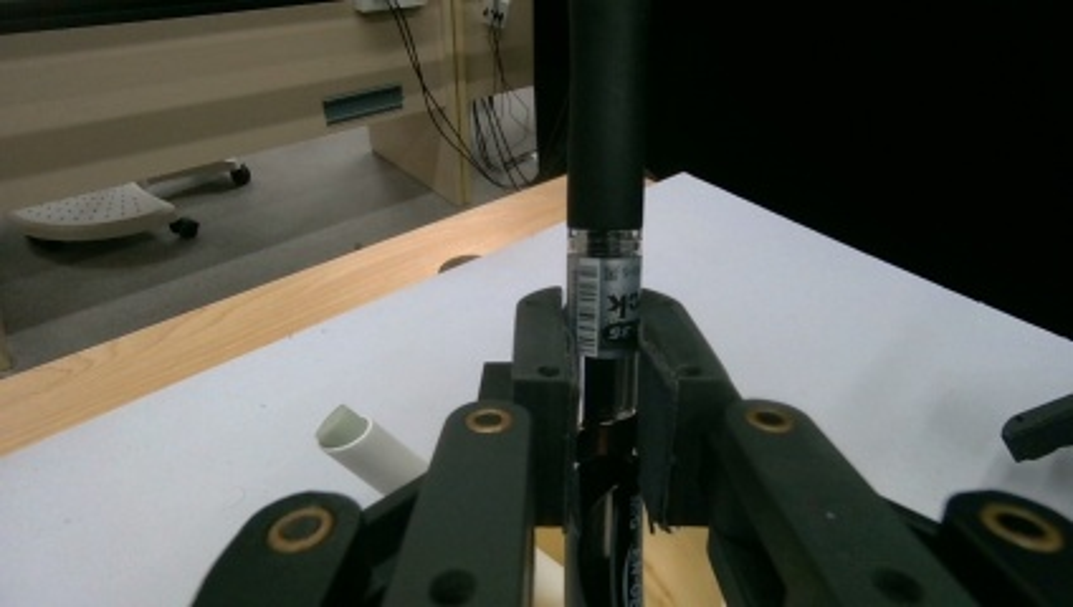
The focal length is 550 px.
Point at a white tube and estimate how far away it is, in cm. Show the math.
Position in the image: (355, 441)
Edge pixels: (355, 471), (385, 431)
Size in pixels = sqrt((385 - 355)**2 + (471 - 431)**2) = 50 px
True size ~ 1.2 cm
Distance from the camera = focal length * true size / size in pixels = 550 * 1.2 / 50 = 13.2 cm
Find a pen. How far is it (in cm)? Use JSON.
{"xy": [606, 145], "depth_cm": 8.1}
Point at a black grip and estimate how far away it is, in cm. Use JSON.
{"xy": [606, 107], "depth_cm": 8.0}
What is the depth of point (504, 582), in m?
0.047
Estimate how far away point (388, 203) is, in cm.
174.9
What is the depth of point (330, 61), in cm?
130.9
